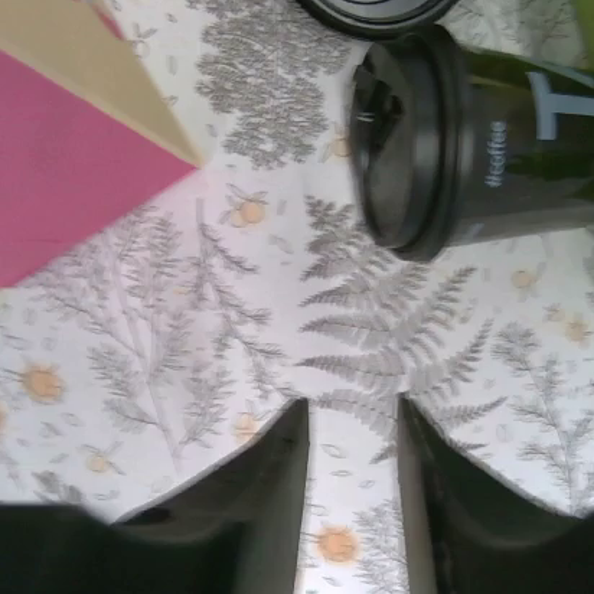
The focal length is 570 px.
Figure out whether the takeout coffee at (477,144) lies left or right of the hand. right
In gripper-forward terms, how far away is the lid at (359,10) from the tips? 0.174 m
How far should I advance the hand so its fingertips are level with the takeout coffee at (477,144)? 0.090 m
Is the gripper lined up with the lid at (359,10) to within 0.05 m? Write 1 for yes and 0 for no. 1
